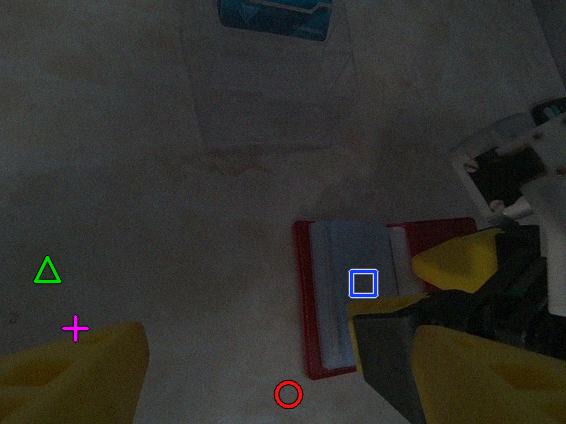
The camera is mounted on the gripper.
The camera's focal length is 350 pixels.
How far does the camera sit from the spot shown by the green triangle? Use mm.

173 millimetres

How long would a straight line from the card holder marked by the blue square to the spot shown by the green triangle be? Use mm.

191 millimetres

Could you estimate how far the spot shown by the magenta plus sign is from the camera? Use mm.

172 millimetres

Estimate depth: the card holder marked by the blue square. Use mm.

244 millimetres

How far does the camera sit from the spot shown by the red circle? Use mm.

213 millimetres

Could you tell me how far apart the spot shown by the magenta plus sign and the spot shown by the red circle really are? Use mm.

128 millimetres

